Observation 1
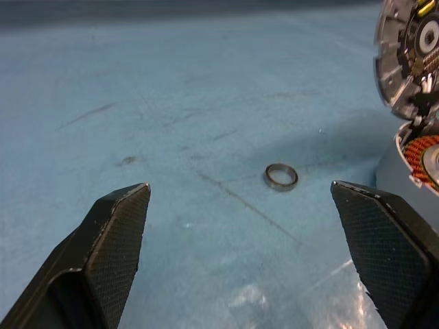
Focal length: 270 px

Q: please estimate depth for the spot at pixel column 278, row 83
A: 10.0 inches
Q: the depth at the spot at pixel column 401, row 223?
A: 2.7 inches
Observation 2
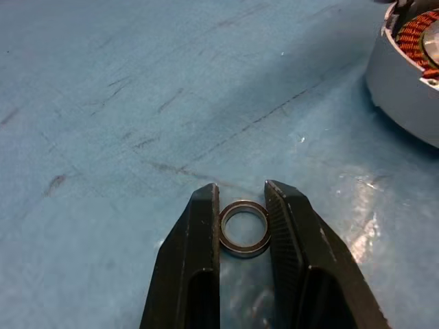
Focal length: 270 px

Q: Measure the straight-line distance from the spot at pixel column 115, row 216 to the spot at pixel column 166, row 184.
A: 0.9 inches
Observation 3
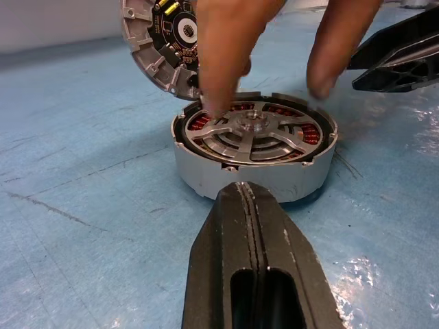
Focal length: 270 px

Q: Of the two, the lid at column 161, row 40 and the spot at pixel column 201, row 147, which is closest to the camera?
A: The spot at pixel column 201, row 147
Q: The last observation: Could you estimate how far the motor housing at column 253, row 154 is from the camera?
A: 5.2 inches
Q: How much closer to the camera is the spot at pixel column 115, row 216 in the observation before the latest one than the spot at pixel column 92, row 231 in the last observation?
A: 1.1 inches
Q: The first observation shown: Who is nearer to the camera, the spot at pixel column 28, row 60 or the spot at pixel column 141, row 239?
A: The spot at pixel column 141, row 239
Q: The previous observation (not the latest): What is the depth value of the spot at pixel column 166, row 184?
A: 4.4 inches
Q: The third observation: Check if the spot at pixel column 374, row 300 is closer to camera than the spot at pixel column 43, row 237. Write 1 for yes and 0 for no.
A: 1
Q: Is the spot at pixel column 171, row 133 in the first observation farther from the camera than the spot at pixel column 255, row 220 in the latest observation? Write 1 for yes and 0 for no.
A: 1
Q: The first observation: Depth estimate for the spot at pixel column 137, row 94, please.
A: 8.7 inches
